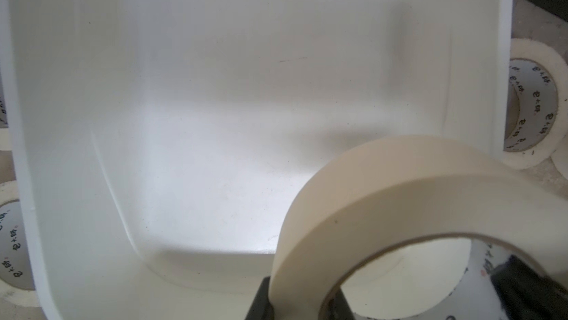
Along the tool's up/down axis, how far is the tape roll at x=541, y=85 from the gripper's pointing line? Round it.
Up: 5 cm
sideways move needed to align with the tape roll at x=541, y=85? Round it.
Right: 24 cm
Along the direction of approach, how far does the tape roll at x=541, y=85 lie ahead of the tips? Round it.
17 cm
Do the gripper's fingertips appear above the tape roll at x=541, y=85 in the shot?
No
